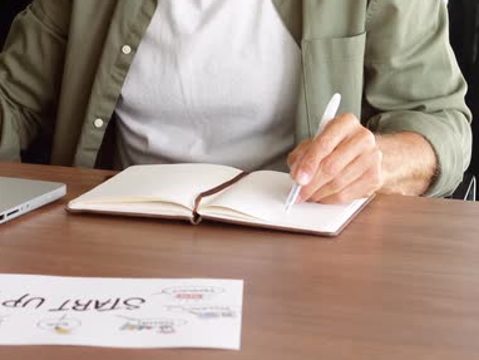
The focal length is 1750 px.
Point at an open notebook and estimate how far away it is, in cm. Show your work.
Pixel: (215, 206)
Opposite edges: (72, 201), (357, 211)
Apparent size = √((357 - 72)² + (211 - 201)²) = 285 px
True size ≈ 27.8 cm
Depth = focal length · true size / apparent size = 1750 · 27.8 / 285 = 170.7 cm
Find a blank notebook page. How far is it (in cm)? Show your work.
Pixel: (272, 205)
Opposite edges: (203, 200), (350, 216)
Apparent size = √((350 - 203)² + (216 - 200)²) = 148 px
True size ≈ 14.2 cm
Depth = focal length · true size / apparent size = 1750 · 14.2 / 148 = 167.9 cm
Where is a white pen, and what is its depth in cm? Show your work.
Pixel: (321, 127)
Opposite edges: (285, 212), (337, 93)
Apparent size = √((337 - 285)² + (212 - 93)²) = 130 px
True size ≈ 13.0 cm
Depth = focal length · true size / apparent size = 1750 · 13.0 / 130 = 175.0 cm
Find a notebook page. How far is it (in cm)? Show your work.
Pixel: (158, 185)
Opposite edges: (69, 203), (240, 172)
Apparent size = √((240 - 69)² + (203 - 172)²) = 174 px
True size ≈ 17.3 cm
Depth = focal length · true size / apparent size = 1750 · 17.3 / 174 = 174.0 cm
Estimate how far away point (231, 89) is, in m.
2.112
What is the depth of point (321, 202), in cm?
172.8
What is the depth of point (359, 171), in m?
1.727
